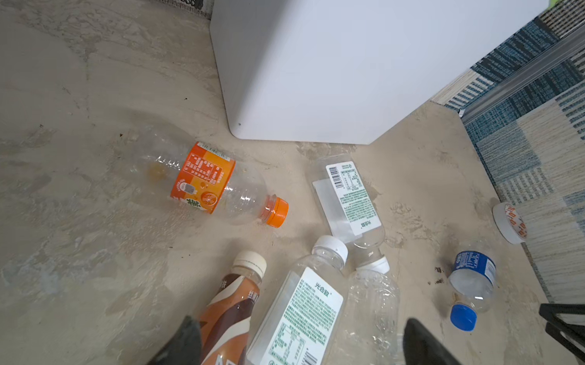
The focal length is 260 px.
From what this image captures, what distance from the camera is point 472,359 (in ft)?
1.24

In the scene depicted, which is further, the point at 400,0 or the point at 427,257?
the point at 427,257

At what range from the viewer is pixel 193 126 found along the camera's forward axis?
0.32 m

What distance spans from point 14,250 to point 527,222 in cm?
92.6

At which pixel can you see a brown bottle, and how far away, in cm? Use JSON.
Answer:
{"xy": [227, 319], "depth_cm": 21.0}

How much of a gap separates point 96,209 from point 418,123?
621mm

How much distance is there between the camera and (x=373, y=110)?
1.190 ft

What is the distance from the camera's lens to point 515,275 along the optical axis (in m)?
0.53

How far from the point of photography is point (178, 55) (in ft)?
1.17

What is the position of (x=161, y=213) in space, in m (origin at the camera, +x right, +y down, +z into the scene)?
(-0.130, 0.029, 0.264)

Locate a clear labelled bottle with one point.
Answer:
(298, 319)

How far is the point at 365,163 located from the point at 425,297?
8.51 inches

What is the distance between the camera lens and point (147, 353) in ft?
0.71

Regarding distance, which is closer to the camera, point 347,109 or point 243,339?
point 243,339

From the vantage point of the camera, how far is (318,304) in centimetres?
25.8

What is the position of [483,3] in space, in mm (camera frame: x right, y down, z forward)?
(179, -156, 235)

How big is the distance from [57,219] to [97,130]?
90 mm

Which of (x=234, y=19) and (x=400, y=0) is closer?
(x=400, y=0)

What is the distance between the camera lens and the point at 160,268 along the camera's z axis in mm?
244
